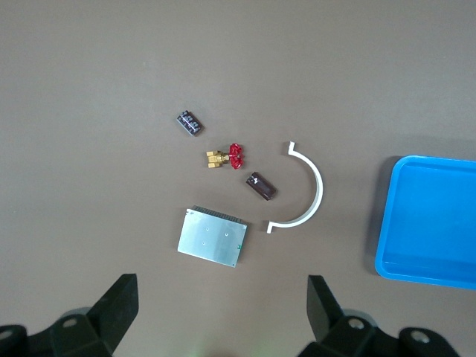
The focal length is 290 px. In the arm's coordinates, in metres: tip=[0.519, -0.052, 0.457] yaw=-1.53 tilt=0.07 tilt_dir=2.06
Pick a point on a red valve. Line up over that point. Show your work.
Red valve: at (235, 154)
Where the gripper would land: (249, 186)
Error right in the image ≈ -0.025 m
Error up in the image ≈ 0.067 m
Image right, in the arm's axes = (cos(yaw), sin(yaw)) = (cos(-1.53), sin(-1.53)) = (0.041, -0.999)
Image up, in the arm's axes = (-sin(yaw), cos(yaw)) = (0.999, 0.041)
Move = error right × image right + error up × image up = -0.025 × (0.041, -0.999) + 0.067 × (0.999, 0.041) = (0.066, 0.028) m
New position = tip + move = (0.519, -0.052) + (0.066, 0.028) = (0.585, -0.024) m
Distance to move = √(0.066² + 0.028²) = 0.072 m
Already lined up (within 0.02 m)? 0.072 ≥ 0.02, so no
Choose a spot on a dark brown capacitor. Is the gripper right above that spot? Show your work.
Dark brown capacitor: at (256, 181)
Where the gripper would land: (249, 186)
Error right in the image ≈ 0.016 m
Error up in the image ≈ 0.009 m
Image right, in the arm's axes = (cos(yaw), sin(yaw)) = (cos(-1.53), sin(-1.53)) = (0.041, -0.999)
Image up, in the arm's axes = (-sin(yaw), cos(yaw)) = (0.999, 0.041)
Move = error right × image right + error up × image up = 0.016 × (0.041, -0.999) + 0.009 × (0.999, 0.041) = (0.010, -0.016) m
New position = tip + move = (0.519, -0.052) + (0.010, -0.016) = (0.529, -0.068) m
Distance to move = √(0.010² + (-0.016)²) = 0.019 m
Lined up (within 0.02 m)? 0.019 < 0.02, so yes
